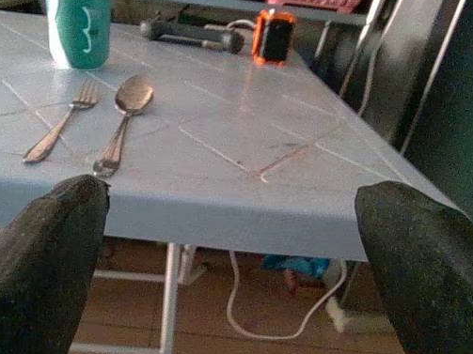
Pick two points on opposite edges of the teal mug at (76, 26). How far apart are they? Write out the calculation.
Real span ≈ 7.6 cm
Endpoints: (49, 26), (109, 26)
Apparent span = 109 - 49 = 60 px
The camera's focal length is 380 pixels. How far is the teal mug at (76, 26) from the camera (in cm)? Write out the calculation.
Depth = focal length * real span / apparent span = 380 * 7.6 / 60 = 48.1 cm
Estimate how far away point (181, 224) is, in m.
0.28
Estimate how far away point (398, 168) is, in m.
0.37
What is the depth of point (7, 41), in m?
0.62
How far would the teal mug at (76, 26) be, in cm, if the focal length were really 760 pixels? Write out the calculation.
Depth = focal length * real span / apparent span = 760 * 7.6 / 60 = 96.3 cm
